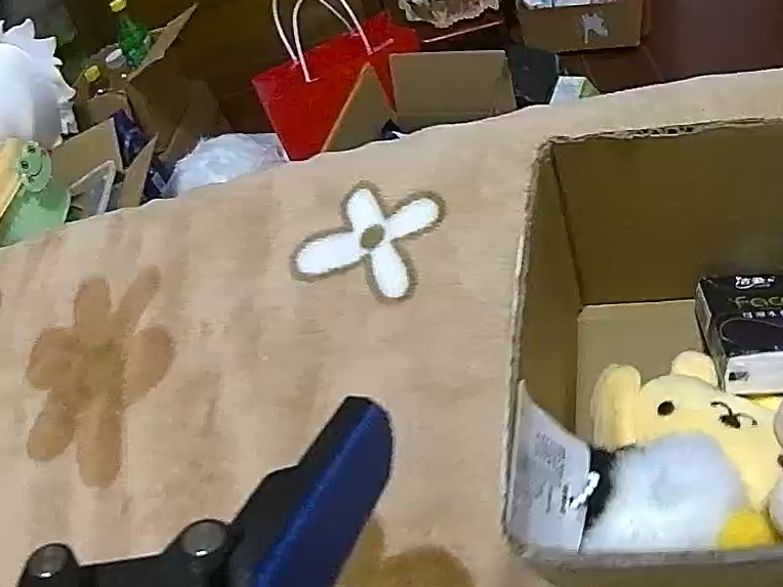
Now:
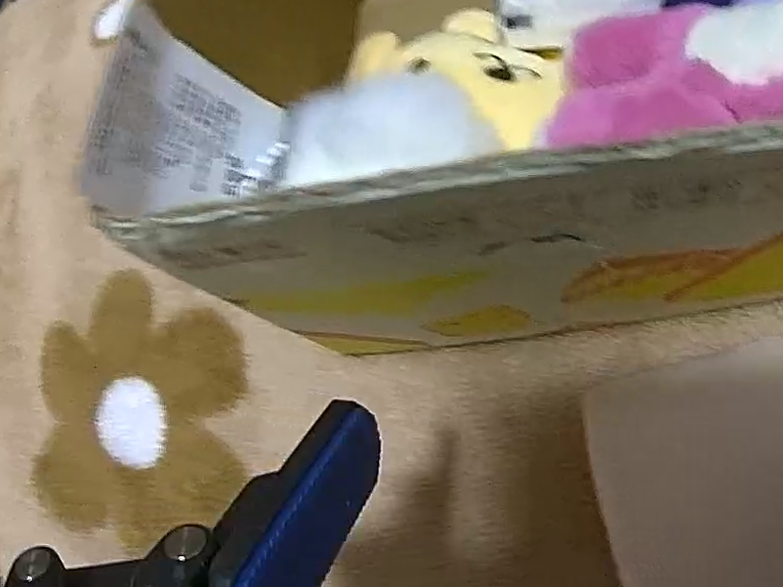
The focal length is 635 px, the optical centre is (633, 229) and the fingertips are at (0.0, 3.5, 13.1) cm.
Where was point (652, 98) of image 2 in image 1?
out of view
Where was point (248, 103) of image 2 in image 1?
[568, 443]
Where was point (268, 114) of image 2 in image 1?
[579, 449]
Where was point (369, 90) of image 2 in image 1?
[665, 451]
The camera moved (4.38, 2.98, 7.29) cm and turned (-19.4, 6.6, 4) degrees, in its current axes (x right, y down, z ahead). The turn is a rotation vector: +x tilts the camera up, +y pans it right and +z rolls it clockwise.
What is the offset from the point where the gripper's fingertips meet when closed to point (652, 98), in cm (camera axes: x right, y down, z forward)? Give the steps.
In image 1: out of view, so can't triangulate
Estimated depth ≈ 11.8 cm
Right of the camera = (x - centre x) × depth / focal length = (652 - 633) × 11.8 / 635 = 0.4 cm
Down from the camera = (y - centre y) × depth / focal length = (98 - 229) × 11.8 / 635 = -2.4 cm
From the fingertips = (right, down, depth) - fingertips = (0.4, -2.4, 11.8) - (0.0, 3.5, 13.1) = (0.4, -5.9, -1.3) cm
Between the fingers? no
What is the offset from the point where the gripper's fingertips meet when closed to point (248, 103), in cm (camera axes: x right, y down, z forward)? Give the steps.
In image 1: (568, 443)
Lens distortion: too large to triangulate
Estimated depth ≈ 11.3 cm
Right of the camera ≈ -8.1 cm
Down from the camera ≈ -2.6 cm
From the fingertips = (right, down, depth) - fingertips = (-8.1, -2.6, 11.3) - (0.0, 3.5, 13.1) = (-8.1, -6.1, -1.8) cm
Between the fingers? no
